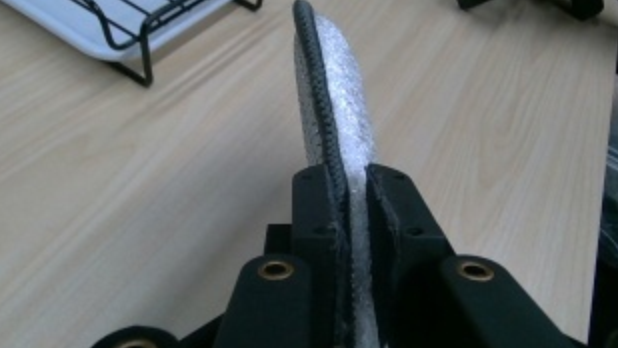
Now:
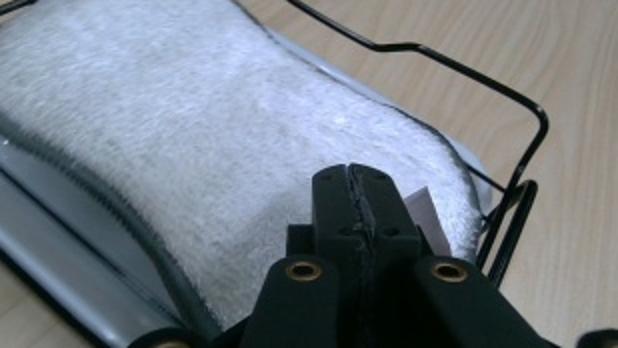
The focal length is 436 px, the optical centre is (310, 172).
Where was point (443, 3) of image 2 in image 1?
out of view
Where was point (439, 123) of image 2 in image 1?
out of view
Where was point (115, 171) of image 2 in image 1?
out of view
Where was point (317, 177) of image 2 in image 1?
on the gripper
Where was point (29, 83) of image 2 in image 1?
out of view
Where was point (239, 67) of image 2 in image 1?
out of view
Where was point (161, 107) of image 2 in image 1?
out of view
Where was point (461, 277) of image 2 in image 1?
on the gripper
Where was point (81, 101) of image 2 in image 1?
out of view
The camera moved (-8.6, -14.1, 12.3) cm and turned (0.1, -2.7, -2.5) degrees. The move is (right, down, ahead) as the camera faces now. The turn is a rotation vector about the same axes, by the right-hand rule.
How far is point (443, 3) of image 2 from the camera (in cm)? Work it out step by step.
Same point in image 1: out of view, so can't triangulate
Depth ≈ 29.8 cm
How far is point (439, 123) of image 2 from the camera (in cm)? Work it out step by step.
Same point in image 1: out of view, so can't triangulate
Depth ≈ 22.5 cm
